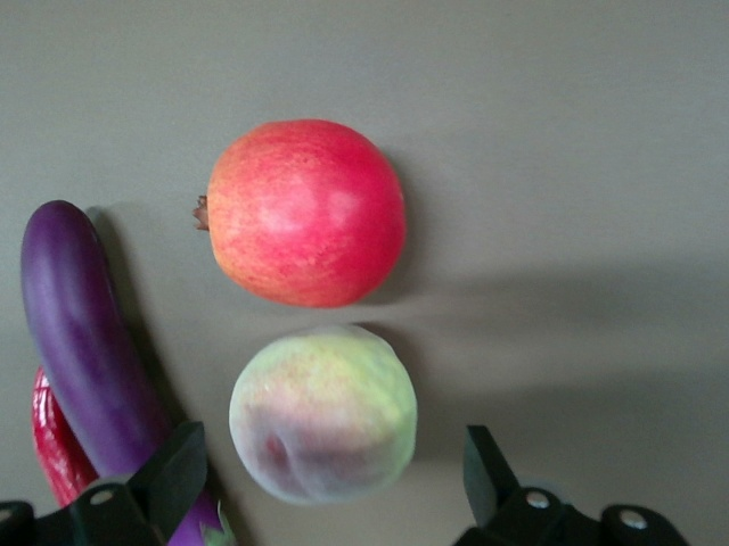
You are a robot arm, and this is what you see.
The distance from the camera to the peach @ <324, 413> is 0.15 meters.
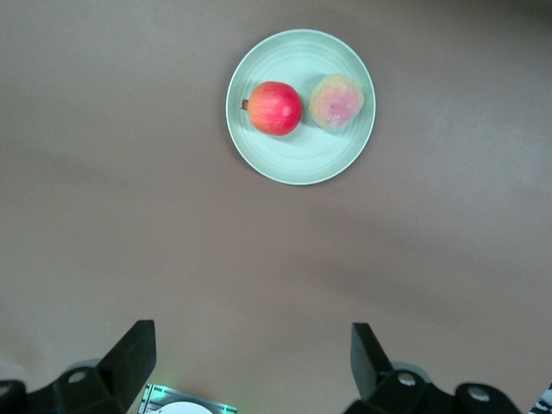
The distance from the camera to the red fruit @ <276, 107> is 0.45 meters.
